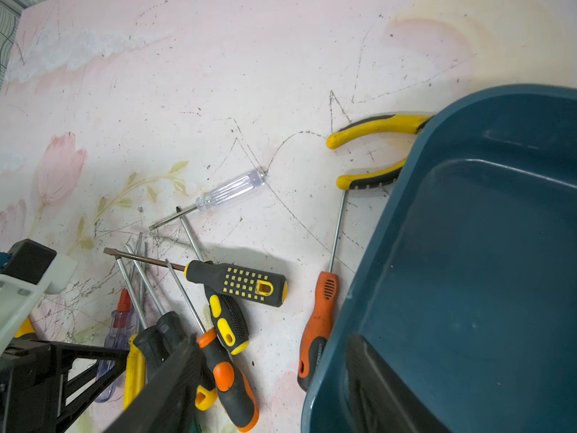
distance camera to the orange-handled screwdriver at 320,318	19cm
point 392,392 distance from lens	7cm
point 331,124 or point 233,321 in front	point 233,321
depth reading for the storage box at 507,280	18cm
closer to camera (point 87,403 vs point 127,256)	point 87,403
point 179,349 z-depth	8cm
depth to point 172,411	7cm
